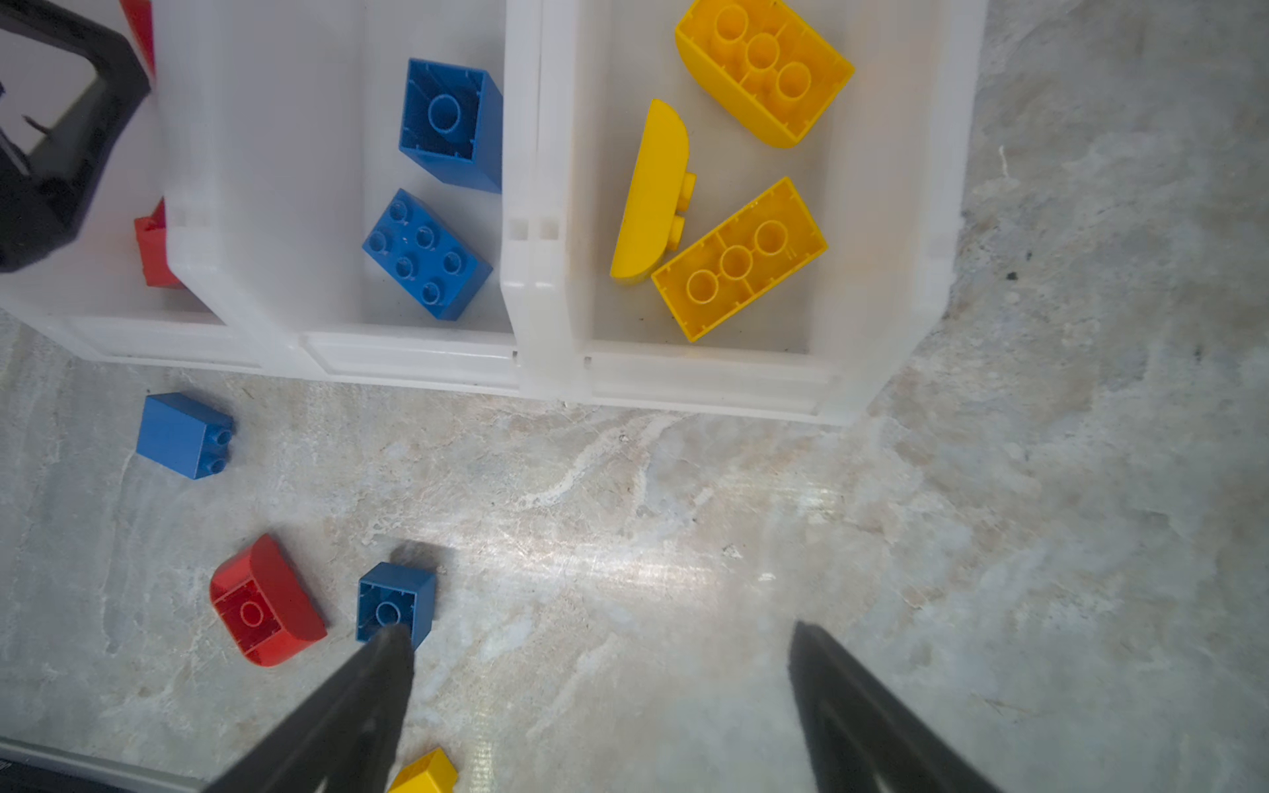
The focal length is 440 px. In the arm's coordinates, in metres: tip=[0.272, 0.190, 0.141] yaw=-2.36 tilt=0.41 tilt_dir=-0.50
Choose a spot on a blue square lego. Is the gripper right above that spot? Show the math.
Blue square lego: pixel (416, 249)
Going straight down, the gripper lands at: (646, 485)
Offset right in the image ≈ -0.104 m
Offset up in the image ≈ 0.106 m
Image right, in the arm's axes = (cos(yaw), sin(yaw)) = (cos(-2.36), sin(-2.36)) = (-0.710, -0.704)
Image up, in the arm's axes = (-sin(yaw), cos(yaw)) = (0.704, -0.710)
Move = offset right × image right + offset up × image up = -0.104 × (-0.710, -0.704) + 0.106 × (0.704, -0.710) = (0.148, -0.002) m
Goal = tip + move = (0.272, 0.190) + (0.148, -0.002) = (0.420, 0.188) m
Distance to move = √(0.148² + (-0.002)²) = 0.148 m
Lined up (within 0.02 m)? 0.148 ≥ 0.02, so no
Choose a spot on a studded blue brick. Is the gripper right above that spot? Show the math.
Studded blue brick: pixel (182, 439)
Going straight down, the gripper lands at: (646, 485)
Offset right in the image ≈ -0.245 m
Offset up in the image ≈ 0.020 m
Image right, in the arm's axes = (cos(yaw), sin(yaw)) = (cos(-2.36), sin(-2.36)) = (-0.710, -0.704)
Image up, in the arm's axes = (-sin(yaw), cos(yaw)) = (0.704, -0.710)
Move = offset right × image right + offset up × image up = -0.245 × (-0.710, -0.704) + 0.020 × (0.704, -0.710) = (0.188, 0.158) m
Goal = tip + move = (0.272, 0.190) + (0.188, 0.158) = (0.460, 0.348) m
Distance to move = √(0.188² + 0.158²) = 0.246 m
Lined up (within 0.02 m)? 0.246 ≥ 0.02, so no
